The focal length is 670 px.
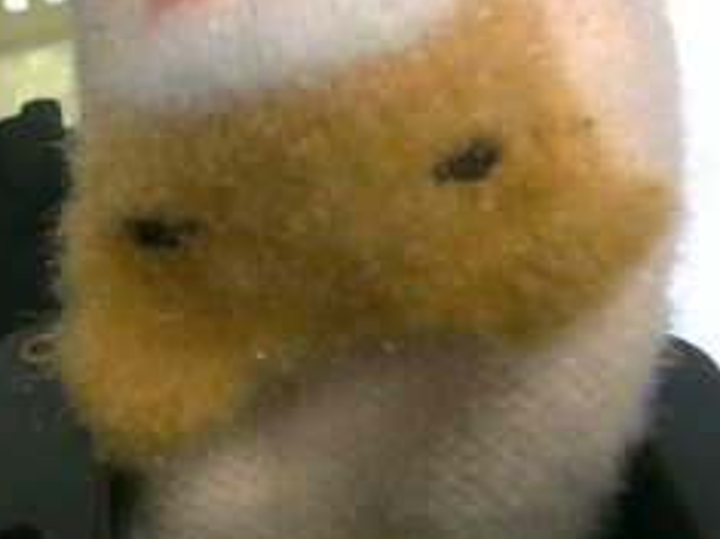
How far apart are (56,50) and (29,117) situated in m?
0.051

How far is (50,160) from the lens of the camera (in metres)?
0.205

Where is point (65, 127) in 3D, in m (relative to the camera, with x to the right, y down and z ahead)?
(-0.100, -0.049, 0.215)

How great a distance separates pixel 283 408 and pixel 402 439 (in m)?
0.011

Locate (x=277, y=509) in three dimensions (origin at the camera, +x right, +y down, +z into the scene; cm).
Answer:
(-0.8, 2.3, 6.3)

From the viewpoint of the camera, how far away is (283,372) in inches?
2.41

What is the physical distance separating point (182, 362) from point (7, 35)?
237mm

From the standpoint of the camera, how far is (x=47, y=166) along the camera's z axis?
0.668 feet

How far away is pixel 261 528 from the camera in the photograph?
6.3cm

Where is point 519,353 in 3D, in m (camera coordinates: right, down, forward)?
(0.013, 0.007, 0.059)

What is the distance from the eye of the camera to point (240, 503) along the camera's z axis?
0.062 m

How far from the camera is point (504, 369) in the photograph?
2.34 inches

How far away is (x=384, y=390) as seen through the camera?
0.061 m

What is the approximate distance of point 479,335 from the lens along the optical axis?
5.8 cm

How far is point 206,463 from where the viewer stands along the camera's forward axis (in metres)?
0.062

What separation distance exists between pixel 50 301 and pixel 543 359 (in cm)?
16.5
